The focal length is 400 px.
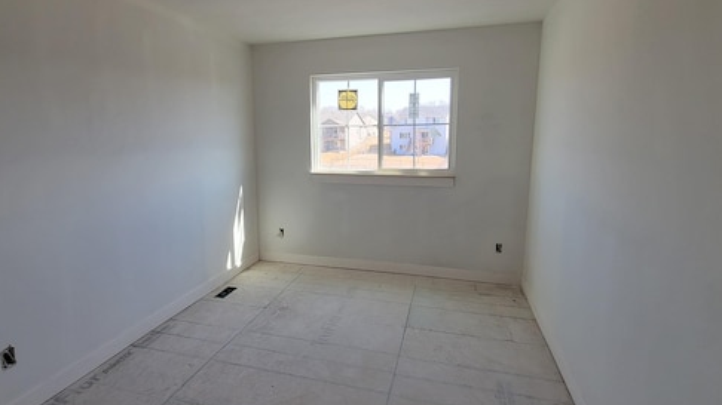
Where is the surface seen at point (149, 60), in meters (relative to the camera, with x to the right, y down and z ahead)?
(-1.48, -0.99, 2.62)

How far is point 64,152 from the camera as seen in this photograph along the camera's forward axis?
2062 millimetres

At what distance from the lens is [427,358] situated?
8.58ft

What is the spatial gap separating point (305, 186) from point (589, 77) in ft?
8.76

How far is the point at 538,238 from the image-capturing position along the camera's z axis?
10.7 feet

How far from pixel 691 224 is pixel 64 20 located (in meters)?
2.87

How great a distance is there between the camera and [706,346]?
3.83 feet

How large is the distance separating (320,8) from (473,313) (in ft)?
8.48

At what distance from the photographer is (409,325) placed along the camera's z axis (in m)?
3.03

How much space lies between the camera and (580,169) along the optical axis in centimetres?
232

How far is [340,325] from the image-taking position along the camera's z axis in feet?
9.81

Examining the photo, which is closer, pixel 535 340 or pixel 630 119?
pixel 630 119

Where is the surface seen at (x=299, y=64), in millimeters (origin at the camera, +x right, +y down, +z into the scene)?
(-627, -1383, 3895)

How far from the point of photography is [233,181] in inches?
150

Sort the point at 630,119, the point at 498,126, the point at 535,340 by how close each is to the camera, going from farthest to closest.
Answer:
the point at 498,126 > the point at 535,340 > the point at 630,119

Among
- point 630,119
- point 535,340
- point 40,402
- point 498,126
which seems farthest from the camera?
point 498,126

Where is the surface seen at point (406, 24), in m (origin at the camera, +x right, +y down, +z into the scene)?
(0.37, -1.50, 3.34)

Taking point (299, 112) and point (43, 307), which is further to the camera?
point (299, 112)

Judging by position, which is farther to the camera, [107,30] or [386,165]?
[386,165]

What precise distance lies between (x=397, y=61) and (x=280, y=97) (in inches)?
48.2

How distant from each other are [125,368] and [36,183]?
4.01 feet

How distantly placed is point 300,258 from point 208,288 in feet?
3.57

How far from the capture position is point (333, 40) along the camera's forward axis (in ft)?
12.4
